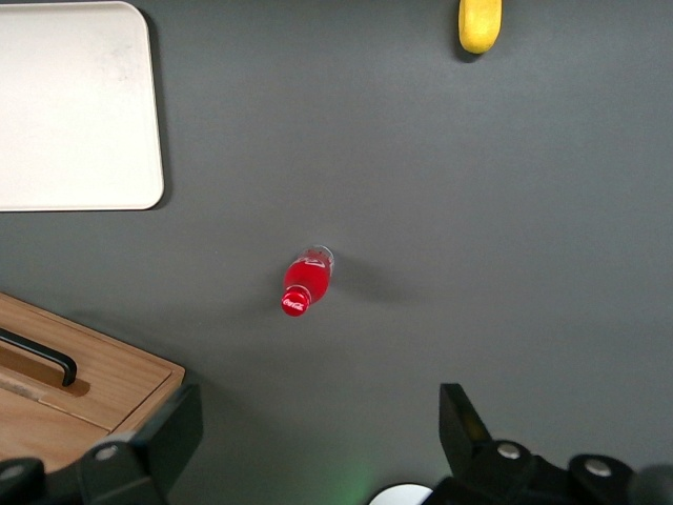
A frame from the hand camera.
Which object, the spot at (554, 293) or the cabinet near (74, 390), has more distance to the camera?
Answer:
spot at (554, 293)
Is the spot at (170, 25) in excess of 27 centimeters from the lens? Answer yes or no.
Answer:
yes
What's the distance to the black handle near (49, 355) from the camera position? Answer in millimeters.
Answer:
501
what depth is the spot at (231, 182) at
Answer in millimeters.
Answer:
572
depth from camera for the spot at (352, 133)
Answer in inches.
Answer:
21.4
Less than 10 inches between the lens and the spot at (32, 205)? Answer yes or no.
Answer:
no
